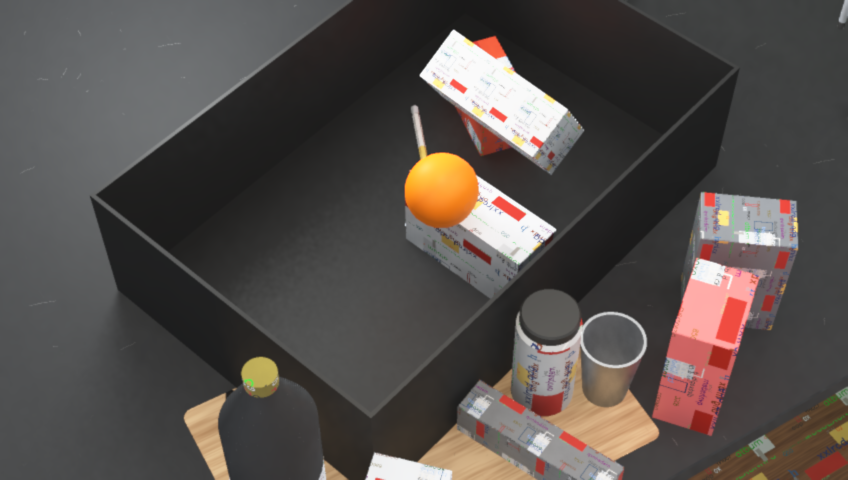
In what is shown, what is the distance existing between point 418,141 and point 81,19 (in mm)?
496

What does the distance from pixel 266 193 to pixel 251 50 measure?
243 mm

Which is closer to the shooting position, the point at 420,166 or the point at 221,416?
the point at 221,416

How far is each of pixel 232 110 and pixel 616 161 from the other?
46.8 cm

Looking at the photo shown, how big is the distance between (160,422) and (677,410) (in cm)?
54.4

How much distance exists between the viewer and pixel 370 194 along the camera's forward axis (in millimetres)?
1723

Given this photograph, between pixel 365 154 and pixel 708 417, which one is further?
pixel 365 154

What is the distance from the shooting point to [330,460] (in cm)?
150.0

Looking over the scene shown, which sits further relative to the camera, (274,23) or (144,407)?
(274,23)

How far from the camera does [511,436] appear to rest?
1.473 m

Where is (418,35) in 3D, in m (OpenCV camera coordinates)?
(-0.007, -0.259, 1.845)

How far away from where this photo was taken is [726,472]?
245.8cm

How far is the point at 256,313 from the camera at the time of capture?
1.621 meters

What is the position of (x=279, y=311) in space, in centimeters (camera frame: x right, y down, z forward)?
(-16.1, 8.0, 162.2)

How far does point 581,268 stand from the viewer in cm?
157.5

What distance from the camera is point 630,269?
1660mm

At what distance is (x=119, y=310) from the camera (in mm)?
1628
